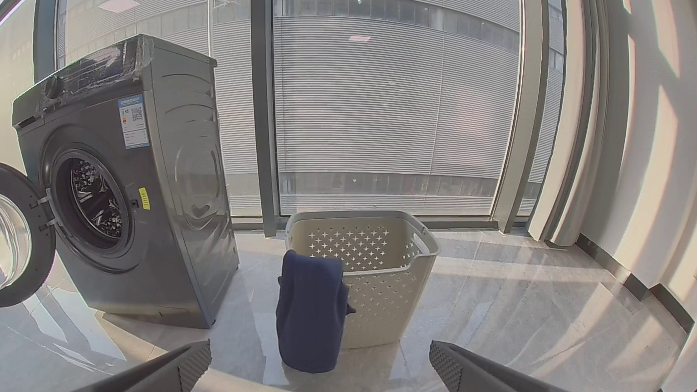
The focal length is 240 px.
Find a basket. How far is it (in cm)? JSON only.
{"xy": [387, 251], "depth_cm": 77.4}
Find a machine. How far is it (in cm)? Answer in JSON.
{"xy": [121, 188], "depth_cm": 47.7}
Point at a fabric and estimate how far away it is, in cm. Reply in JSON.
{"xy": [311, 301], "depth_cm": 49.5}
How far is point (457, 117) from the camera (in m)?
1.139
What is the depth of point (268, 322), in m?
0.764
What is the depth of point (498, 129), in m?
1.163
